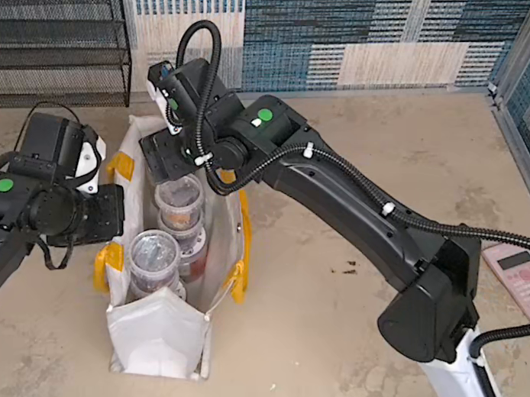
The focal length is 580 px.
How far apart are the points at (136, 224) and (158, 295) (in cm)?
13.8
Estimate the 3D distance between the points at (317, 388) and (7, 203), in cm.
56.3
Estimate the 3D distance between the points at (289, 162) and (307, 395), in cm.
44.2
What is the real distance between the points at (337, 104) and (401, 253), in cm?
72.5
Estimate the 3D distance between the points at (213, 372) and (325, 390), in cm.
16.7
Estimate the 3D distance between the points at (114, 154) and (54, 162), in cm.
24.1
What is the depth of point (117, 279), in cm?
74.4
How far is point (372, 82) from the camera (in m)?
1.26
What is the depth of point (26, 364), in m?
0.88
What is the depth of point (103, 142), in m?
0.76
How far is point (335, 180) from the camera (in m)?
0.57
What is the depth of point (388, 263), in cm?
54.5
